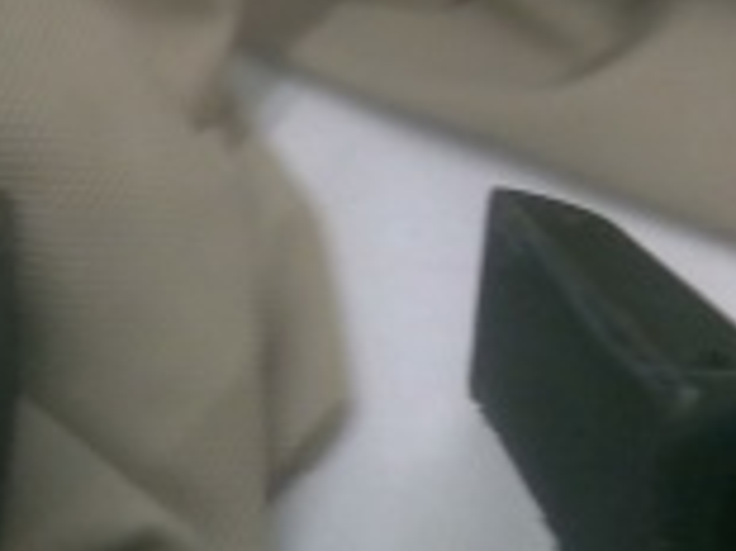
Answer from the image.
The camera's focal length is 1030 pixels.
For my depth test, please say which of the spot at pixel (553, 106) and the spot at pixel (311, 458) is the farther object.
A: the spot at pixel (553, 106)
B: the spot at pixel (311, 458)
A

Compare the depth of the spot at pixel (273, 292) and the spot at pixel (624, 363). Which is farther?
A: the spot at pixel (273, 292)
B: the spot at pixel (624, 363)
A

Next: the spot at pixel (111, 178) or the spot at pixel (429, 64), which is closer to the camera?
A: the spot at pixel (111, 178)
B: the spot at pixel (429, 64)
A

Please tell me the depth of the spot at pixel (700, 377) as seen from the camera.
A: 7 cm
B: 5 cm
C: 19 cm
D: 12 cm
A

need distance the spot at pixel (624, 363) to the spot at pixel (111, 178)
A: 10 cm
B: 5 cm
B

